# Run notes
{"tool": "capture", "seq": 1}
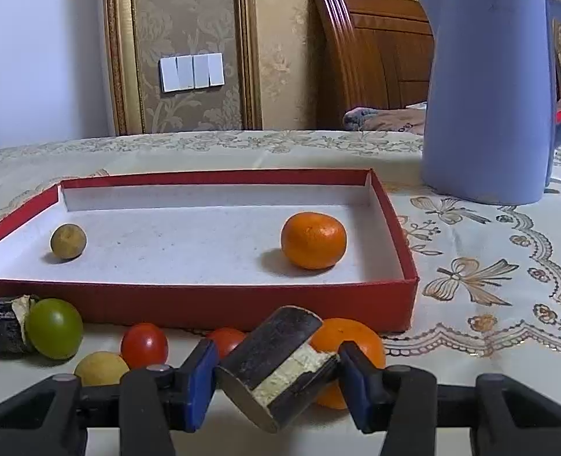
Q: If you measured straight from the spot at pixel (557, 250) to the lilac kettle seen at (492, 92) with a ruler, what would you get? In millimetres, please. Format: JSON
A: {"answer_mm": 169}
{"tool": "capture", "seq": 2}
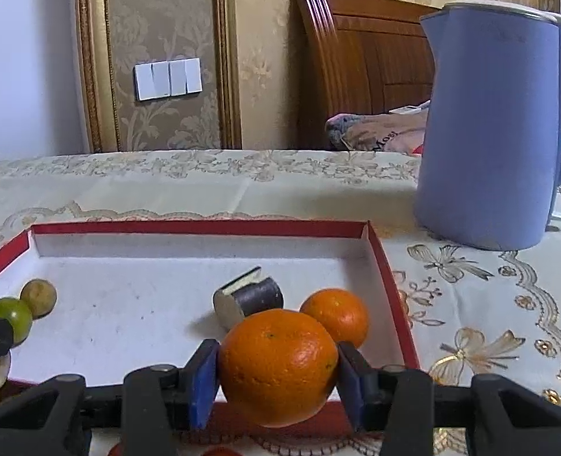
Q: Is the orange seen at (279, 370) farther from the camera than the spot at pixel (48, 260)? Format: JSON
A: {"answer": false}
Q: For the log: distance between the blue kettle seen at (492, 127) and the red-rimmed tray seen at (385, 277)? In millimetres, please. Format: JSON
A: {"answer_mm": 183}
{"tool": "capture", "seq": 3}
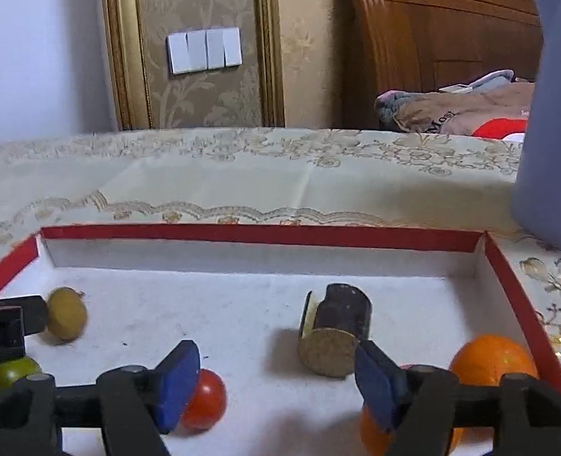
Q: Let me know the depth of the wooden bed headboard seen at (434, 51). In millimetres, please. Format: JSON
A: {"answer_mm": 1204}
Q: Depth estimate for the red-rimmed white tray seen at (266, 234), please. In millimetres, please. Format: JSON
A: {"answer_mm": 274}
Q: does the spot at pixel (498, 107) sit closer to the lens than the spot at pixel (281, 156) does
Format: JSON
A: {"answer": false}
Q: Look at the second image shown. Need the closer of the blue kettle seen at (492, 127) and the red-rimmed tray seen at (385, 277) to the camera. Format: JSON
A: {"answer": "red-rimmed tray"}
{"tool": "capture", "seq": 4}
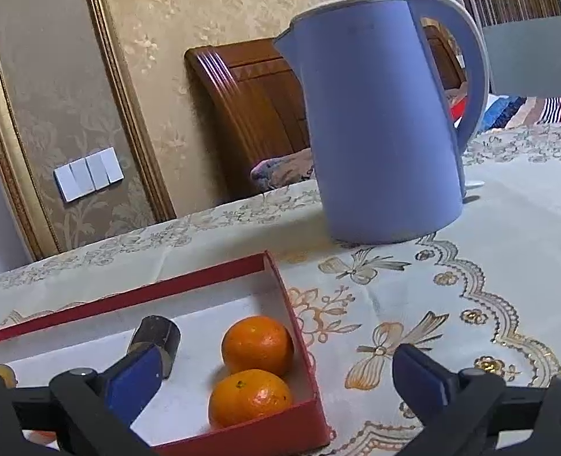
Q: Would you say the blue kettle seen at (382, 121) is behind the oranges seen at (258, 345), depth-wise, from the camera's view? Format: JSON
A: {"answer": true}
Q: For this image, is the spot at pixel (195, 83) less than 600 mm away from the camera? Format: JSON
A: {"answer": false}
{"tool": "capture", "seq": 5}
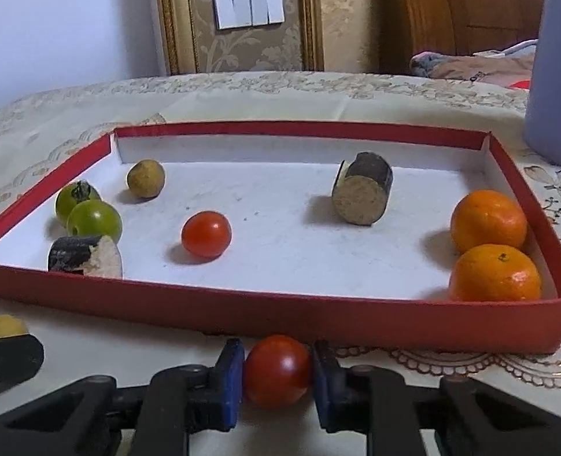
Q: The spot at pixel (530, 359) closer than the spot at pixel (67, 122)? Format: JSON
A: {"answer": true}
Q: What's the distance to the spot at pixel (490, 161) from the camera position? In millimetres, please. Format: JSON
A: {"answer_mm": 292}
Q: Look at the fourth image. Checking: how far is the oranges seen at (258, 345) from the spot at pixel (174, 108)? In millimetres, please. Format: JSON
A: {"answer_mm": 1122}
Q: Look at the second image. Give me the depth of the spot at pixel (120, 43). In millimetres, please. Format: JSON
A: {"answer_mm": 911}
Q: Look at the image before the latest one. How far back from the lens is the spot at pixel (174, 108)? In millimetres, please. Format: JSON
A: {"answer_mm": 1235}
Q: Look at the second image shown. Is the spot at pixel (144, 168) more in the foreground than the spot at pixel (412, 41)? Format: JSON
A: {"answer": true}
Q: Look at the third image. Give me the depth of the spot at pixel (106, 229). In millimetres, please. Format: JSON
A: {"answer_mm": 284}
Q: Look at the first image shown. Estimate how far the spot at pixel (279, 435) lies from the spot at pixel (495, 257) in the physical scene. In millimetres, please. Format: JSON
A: {"answer_mm": 218}
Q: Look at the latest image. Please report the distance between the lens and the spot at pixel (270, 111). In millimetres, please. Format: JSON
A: {"answer_mm": 470}
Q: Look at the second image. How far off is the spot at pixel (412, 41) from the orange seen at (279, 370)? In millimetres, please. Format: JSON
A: {"answer_mm": 1554}
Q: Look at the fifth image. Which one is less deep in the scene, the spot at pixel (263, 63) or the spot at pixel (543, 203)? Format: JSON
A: {"answer": "spot at pixel (543, 203)"}
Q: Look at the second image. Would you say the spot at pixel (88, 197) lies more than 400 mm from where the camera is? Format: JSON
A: {"answer": true}
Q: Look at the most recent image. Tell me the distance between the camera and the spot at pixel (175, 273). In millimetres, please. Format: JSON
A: {"answer_mm": 233}
